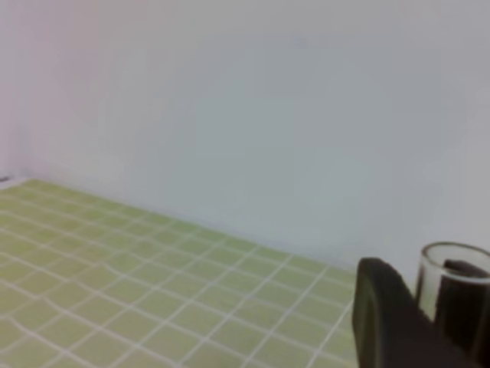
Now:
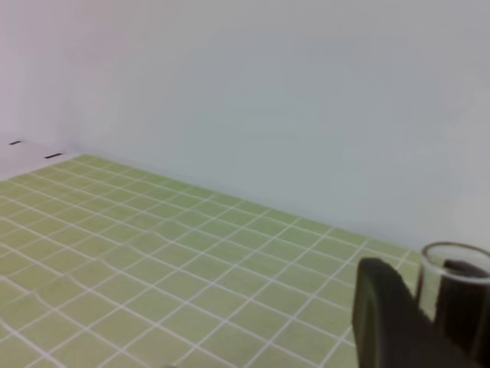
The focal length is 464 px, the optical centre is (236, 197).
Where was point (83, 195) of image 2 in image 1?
[29, 224]
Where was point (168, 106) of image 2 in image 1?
[121, 131]
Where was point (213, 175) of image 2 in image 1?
[169, 202]
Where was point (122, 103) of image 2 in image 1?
[73, 126]
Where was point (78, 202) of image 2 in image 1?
[23, 232]
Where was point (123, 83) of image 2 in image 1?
[74, 106]
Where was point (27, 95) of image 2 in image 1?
out of view
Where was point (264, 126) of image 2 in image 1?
[220, 151]
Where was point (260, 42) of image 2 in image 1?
[214, 67]
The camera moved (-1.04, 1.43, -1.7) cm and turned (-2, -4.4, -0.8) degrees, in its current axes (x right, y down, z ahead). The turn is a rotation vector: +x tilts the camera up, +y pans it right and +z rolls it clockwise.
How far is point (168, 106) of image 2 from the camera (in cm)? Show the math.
In image 1: (121, 131)
Lens distortion: small
With the camera's turn undone = (121, 131) rotated by (2, 4.4, 0.8) degrees = (159, 114)
Disparity in x = 159 − 168 = -9 px, too small to triangulate
Estimated depth ≈ 72.0 cm
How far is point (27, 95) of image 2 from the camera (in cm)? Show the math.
In image 1: out of view, so can't triangulate
Estimated depth ≈ 96.3 cm
